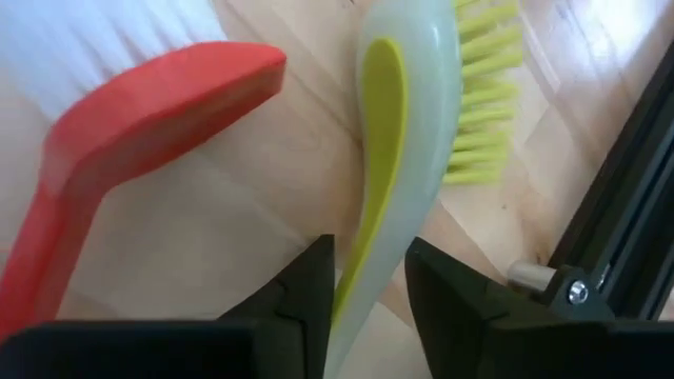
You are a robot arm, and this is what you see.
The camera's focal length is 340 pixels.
Checking alignment with the black frame rail at (621, 200): does the arm go left or right?
A: left
B: right
Answer:
B
In this wrist-cam shot, should you move up or down to point straight at the yellow-green brush at (395, 158)?
A: up
B: down
Answer:
A
How much approach distance remains between the fingertips and the black frame rail at (621, 200)?
A: 2.8 centimetres
B: 3.9 centimetres
C: 5.5 centimetres
D: 2.0 centimetres
Answer:
C
